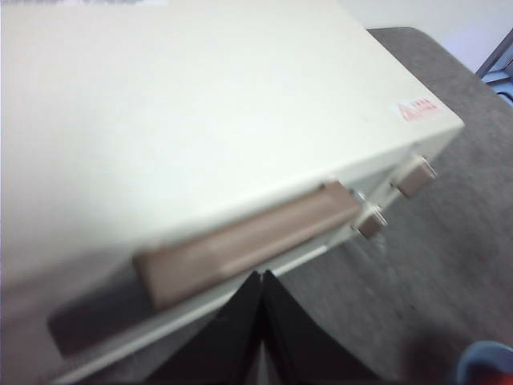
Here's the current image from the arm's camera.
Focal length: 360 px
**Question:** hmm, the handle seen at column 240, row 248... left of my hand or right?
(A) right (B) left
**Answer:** B

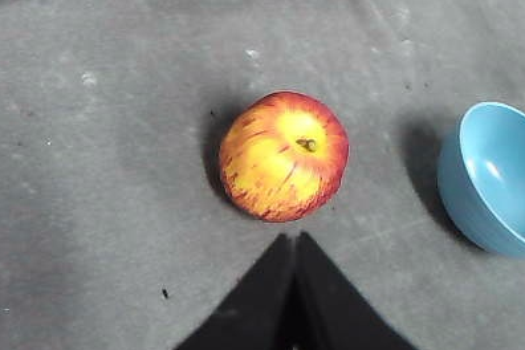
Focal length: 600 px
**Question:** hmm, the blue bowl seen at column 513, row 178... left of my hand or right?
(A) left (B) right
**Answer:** B

